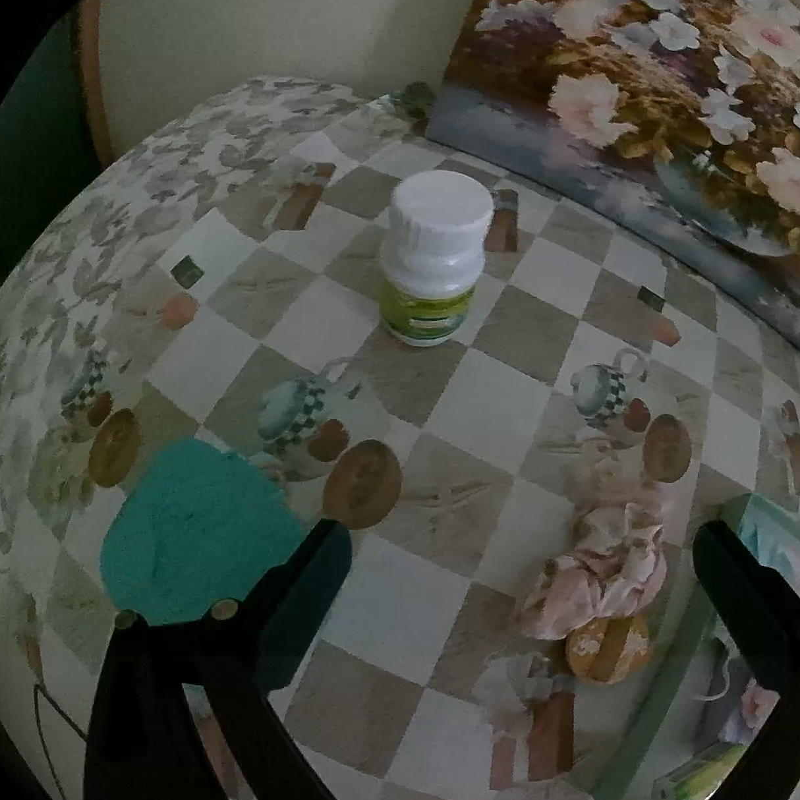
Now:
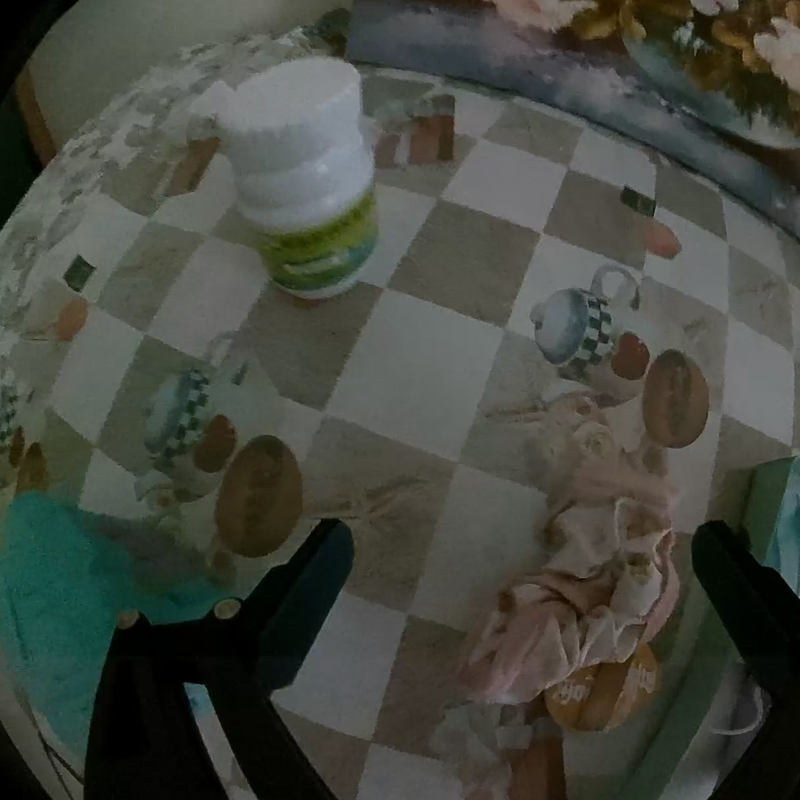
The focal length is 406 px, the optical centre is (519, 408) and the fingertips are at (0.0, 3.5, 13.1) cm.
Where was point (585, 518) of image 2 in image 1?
[605, 515]
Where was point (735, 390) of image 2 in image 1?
[712, 446]
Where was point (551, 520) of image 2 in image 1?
[579, 519]
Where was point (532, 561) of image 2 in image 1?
[563, 548]
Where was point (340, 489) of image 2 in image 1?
[431, 485]
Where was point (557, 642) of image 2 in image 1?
[586, 593]
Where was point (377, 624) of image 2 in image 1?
[447, 586]
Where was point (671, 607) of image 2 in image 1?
[661, 582]
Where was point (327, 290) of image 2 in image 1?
[429, 342]
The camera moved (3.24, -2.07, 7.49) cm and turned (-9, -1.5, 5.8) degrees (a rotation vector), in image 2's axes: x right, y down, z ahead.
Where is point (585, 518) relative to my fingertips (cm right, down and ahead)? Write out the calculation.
Match in image 1: (605, 515)
Lens distortion: small
Without the rotation = (605, 515) rotated by (9, 1.5, -5.8) degrees = (621, 440)
Parallax in y = 440 - 518 = -78 px
Pixels from centre = 440 - 408 = 32 px
Depth = (focal length × move down - pixels from centre × move ahead) / parallax = (406 × (-2.07) - 32 × 7.49) / (-78) = (-840.42 - 239.68) / (-78) = -1080.1 / (-78) = 13.8 cm
Right of the camera ≈ 2.3 cm
Down from the camera ≈ 3.9 cm
Offset = (right, down, depth) - fingertips = (2.3, 3.9, 13.8) - (0.0, 3.5, 13.1) = (2.3, 0.4, 0.7) cm
Between the fingers? maybe
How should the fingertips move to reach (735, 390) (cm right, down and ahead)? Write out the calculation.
Match in image 1: (712, 446)
Lens distortion: too large to triangulate
Estimated depth ≈ 20.9 cm
Right of the camera ≈ 12.4 cm
Down from the camera ≈ -1.0 cm
Offset = (right, down, depth) - fingertips = (12.4, -1.0, 20.9) - (0.0, 3.5, 13.1) = (12.4, -4.5, 7.8) cm
Between the fingers? no
